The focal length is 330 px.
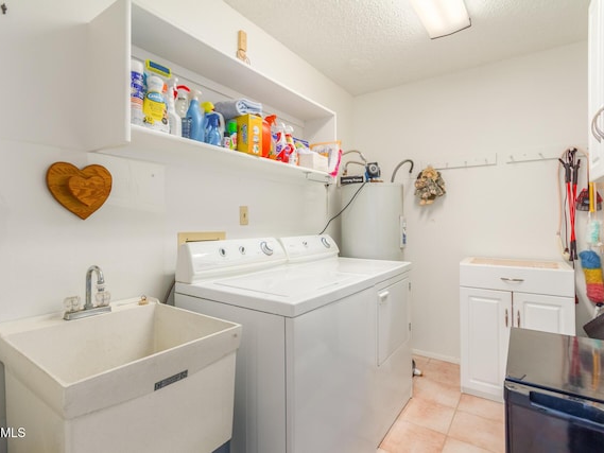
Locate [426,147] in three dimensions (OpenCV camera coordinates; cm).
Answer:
(105, -67, 282)

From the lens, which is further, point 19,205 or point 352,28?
point 352,28

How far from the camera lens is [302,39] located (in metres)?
2.18

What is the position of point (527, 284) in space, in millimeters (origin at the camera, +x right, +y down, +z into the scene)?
(1398, 364, 2095)

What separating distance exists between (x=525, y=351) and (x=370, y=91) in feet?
8.53

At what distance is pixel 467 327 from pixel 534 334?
3.64 feet

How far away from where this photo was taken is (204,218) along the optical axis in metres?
1.67

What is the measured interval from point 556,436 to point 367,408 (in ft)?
2.99

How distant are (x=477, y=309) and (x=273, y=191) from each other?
62.0 inches

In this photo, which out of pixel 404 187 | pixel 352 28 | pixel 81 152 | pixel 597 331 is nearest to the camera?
pixel 81 152

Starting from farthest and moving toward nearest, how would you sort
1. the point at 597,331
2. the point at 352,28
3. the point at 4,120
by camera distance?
the point at 352,28 → the point at 597,331 → the point at 4,120

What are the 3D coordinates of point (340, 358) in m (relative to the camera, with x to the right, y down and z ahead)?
(0.15, 0.53, 1.33)

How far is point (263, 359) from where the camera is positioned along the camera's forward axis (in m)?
1.15

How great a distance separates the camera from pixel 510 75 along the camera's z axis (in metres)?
2.51

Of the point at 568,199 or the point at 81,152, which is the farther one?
the point at 568,199

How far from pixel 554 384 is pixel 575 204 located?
76.7 inches

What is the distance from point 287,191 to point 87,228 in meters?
1.28

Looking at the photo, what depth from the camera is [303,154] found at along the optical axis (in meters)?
2.02

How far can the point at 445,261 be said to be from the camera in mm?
2759

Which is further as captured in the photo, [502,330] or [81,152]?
[502,330]

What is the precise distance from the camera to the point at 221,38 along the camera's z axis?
5.81 ft

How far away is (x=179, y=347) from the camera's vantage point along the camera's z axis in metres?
0.85

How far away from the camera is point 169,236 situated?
150cm
